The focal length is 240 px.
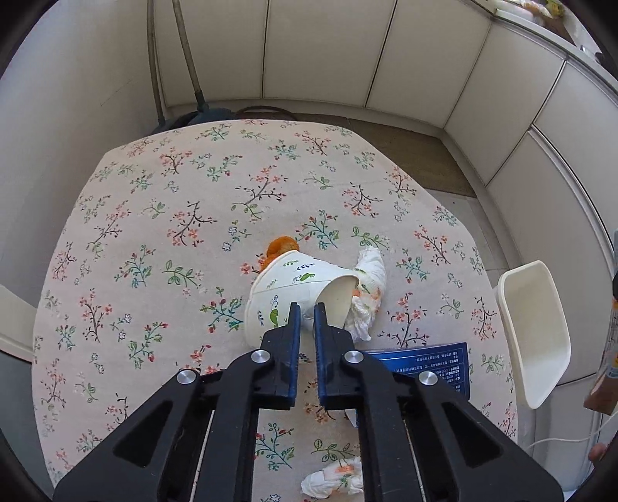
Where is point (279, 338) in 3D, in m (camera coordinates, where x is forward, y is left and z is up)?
(0.092, 0.012, -0.035)

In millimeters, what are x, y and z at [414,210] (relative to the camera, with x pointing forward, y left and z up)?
(295, -142, 56)

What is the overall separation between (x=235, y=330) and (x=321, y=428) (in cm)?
11.3

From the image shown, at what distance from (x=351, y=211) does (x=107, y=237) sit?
297 millimetres

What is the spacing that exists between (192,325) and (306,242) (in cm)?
13.8

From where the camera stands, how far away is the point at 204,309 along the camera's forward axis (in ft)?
0.639

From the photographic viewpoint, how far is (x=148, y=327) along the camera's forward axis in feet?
0.577

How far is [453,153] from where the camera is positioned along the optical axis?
34.34 inches

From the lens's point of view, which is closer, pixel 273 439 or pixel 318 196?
pixel 273 439

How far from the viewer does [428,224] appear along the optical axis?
11.24 inches

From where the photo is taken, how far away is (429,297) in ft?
0.752

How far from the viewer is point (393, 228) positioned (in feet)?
0.879

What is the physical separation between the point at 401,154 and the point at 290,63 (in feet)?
1.727

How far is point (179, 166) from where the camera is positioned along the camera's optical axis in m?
0.263

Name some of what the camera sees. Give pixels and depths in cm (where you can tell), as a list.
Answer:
- crumpled tissue [371,294]: 19.3 cm
- blue box [429,363]: 15.5 cm
- white paper cup [286,294]: 14.0 cm
- bin [541,348]
- orange peel [282,245]
- floral tablecloth [155,232]: 21.8 cm

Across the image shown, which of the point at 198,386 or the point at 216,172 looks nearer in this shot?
the point at 198,386

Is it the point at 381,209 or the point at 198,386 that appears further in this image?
the point at 381,209

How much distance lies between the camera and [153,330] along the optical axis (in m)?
0.176
